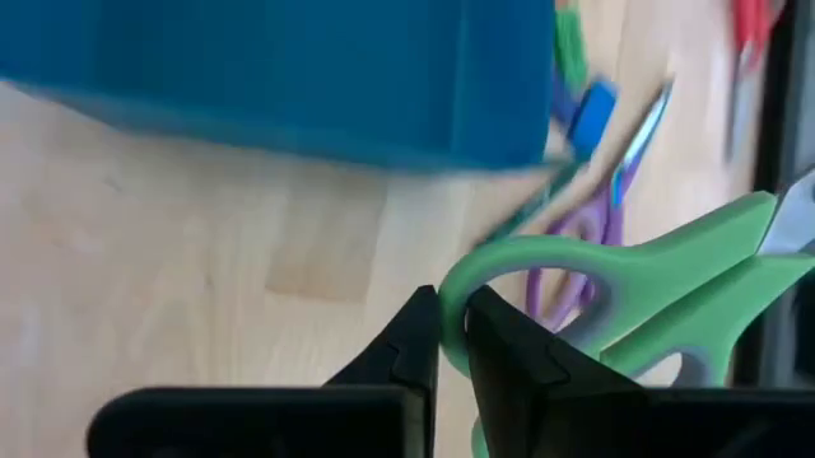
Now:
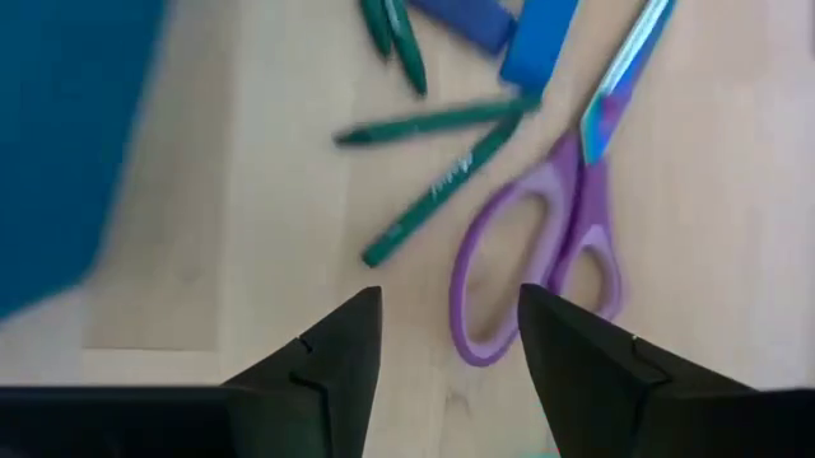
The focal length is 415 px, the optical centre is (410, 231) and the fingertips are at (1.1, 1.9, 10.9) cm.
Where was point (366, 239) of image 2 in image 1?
[475, 235]
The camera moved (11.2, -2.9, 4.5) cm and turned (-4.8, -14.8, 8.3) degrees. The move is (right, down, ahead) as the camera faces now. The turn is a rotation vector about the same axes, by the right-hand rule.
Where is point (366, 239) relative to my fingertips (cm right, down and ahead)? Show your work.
Match in image 1: (475, 235)
Lens distortion: small
Without the rotation = (475, 235) rotated by (4.8, 14.8, -8.3) degrees = (590, 181)
Disparity in x = 590 - 366 = 224 px
Pixels from centre = 590 - 410 = 180 px
Depth = (focal length × move right - pixels from centre × move ahead) / disparity = (415 × 11.2 - 180 × 4.5) / 224 = (4648 - 810) / 224 = 3838 / 224 = 17.1 cm
Right of the camera = (x - centre x) × depth / focal length = (366 - 410) × 17.1 / 415 = -1.8 cm
Down from the camera = (y - centre y) × depth / focal length = (239 - 231) × 17.1 / 415 = 0.3 cm
Offset = (right, down, depth) - fingertips = (-1.8, 0.3, 17.1) - (1.1, 1.9, 10.9) = (-2.9, -1.6, 6.2) cm
Between the fingers? no
